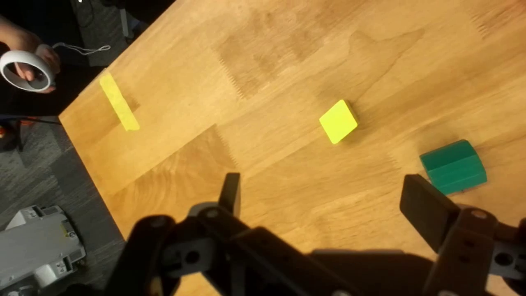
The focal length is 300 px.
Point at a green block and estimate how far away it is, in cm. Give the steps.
Position in the image: (455, 171)
Endpoints: (445, 146), (462, 190)
Apparent size = √((462 - 445)² + (190 - 146)²) = 47 px
Real size ≈ 3.9 cm
Depth = focal length · real size / apparent size = 300 · 3.9 / 47 = 24.9 cm
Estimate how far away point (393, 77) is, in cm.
28.8
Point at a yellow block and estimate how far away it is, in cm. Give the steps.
Position in the image: (338, 120)
Endpoints: (325, 132), (351, 110)
Apparent size = √((351 - 325)² + (132 - 110)²) = 34 px
Real size ≈ 3.0 cm
Depth = focal length · real size / apparent size = 300 · 3.0 / 34 = 26.5 cm
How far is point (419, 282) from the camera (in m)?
0.08
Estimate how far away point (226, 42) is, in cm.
34.5
